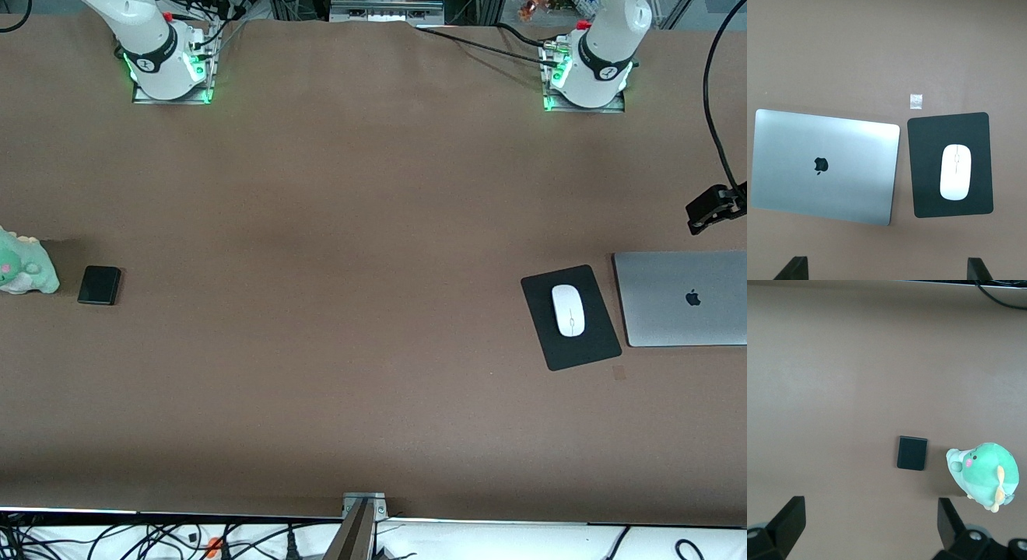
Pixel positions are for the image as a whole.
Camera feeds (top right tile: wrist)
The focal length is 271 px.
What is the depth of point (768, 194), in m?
0.58
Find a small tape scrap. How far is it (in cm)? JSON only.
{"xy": [917, 101], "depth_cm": 54.4}
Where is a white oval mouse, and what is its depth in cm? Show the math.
Pixel: (956, 173)
Edges: (953, 200), (958, 144)
Size in the image = sqrt((958 - 953)^2 + (200 - 144)^2) = 56 px
Actual size ≈ 11.6 cm
Depth = focal length * actual size / size in the image = 271 * 11.6 / 56 = 56.1 cm
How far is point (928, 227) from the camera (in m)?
0.57
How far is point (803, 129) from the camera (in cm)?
55.5
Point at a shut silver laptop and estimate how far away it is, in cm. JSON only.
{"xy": [823, 166], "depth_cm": 55.9}
